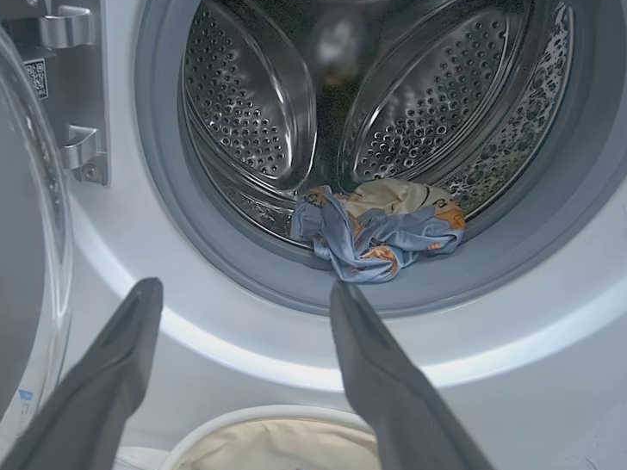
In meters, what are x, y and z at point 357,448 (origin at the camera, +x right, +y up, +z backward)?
(0.043, -0.213, -0.426)

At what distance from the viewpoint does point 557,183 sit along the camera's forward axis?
0.34 m

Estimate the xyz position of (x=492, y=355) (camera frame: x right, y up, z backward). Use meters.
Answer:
(0.160, -0.111, -0.406)

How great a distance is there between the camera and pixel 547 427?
450 millimetres

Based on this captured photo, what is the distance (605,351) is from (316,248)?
261mm

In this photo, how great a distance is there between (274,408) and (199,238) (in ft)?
0.62

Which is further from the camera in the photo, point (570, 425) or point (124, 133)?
point (570, 425)

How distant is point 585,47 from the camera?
305 mm

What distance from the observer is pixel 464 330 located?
399 millimetres

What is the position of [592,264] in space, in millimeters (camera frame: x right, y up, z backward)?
(217, -24, -358)

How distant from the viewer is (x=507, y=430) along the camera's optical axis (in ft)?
1.48

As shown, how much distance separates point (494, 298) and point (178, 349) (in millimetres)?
283

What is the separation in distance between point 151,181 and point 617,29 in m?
0.31

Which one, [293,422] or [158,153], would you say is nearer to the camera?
[158,153]

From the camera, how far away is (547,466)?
1.626ft

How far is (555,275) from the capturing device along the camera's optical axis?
0.36m

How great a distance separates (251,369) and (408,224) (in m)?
0.21

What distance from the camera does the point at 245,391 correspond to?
1.365ft

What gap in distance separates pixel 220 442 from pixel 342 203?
26.0 centimetres

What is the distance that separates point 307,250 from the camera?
0.42 meters
